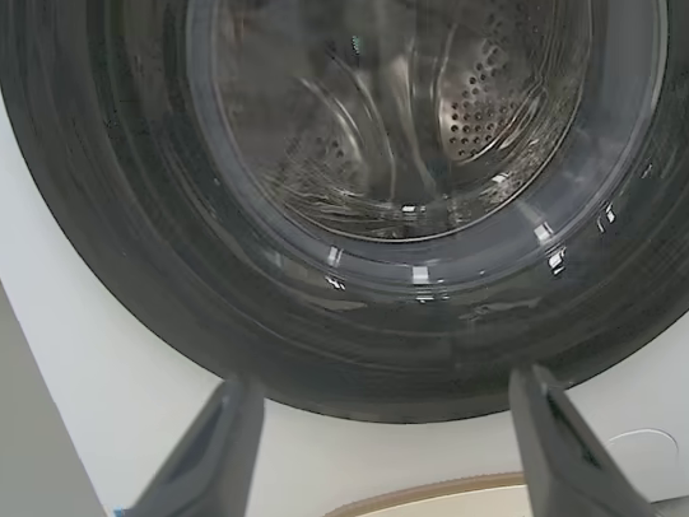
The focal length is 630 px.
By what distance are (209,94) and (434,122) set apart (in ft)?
0.52

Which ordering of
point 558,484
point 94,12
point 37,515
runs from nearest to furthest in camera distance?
1. point 558,484
2. point 94,12
3. point 37,515

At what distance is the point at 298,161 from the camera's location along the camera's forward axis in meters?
0.45

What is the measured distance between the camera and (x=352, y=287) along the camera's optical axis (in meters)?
0.46

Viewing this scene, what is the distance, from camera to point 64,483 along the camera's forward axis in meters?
0.75

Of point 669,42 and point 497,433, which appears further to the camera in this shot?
point 497,433

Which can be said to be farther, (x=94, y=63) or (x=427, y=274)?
(x=427, y=274)

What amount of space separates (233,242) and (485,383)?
8.14 inches

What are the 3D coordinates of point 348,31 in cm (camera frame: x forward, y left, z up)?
(41.4, -0.3, 14.7)

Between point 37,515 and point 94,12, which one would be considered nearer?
point 94,12

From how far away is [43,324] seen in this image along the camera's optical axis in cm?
44.5

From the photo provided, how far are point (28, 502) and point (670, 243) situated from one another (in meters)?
0.72

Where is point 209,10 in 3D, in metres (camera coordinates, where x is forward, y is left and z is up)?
(0.379, 0.078, 0.144)

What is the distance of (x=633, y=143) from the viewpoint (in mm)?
423

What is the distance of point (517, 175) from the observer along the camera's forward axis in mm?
468

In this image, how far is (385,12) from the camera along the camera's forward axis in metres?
0.41

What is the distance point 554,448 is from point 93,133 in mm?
341

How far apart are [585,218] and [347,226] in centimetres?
17.5

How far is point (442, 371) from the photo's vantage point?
0.45 m

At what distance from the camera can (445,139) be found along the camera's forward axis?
46.0 cm

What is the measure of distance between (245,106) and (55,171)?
11.9cm

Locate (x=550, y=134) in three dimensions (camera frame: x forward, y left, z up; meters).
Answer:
(0.454, -0.152, 0.091)

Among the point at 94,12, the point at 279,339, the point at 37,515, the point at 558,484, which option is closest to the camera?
the point at 558,484
